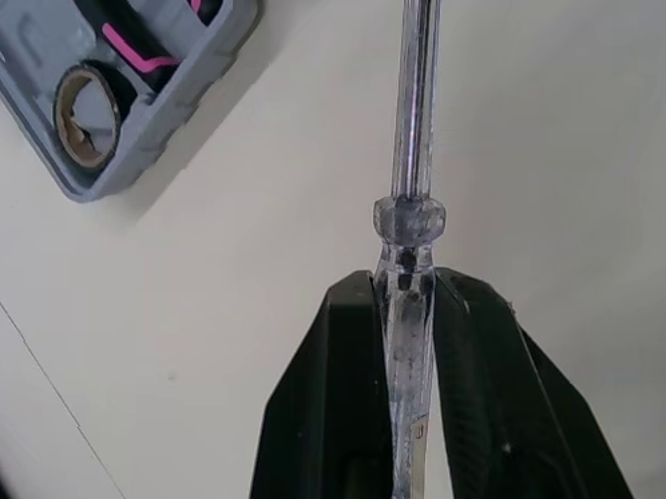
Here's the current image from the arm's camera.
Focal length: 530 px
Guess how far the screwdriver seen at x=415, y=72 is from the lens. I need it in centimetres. 9.2
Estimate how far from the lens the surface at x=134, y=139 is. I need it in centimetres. 19.6
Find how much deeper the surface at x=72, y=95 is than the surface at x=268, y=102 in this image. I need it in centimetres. 3.0
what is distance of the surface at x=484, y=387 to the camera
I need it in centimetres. 6.6
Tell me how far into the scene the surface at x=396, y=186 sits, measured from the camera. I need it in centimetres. 10.1
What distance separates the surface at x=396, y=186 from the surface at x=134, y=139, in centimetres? 13.1
